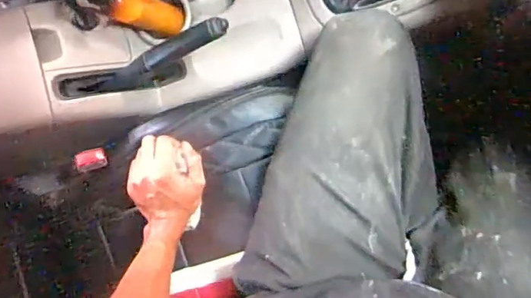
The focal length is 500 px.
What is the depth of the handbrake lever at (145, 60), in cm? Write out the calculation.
Edges: (91, 92), (225, 18)
Real size: about 20.4 cm
Apparent size = sqrt((225 - 91)^2 + (92 - 18)^2) = 153 px
Depth = focal length * real size / apparent size = 500 * 20.4 / 153 = 66.7 cm
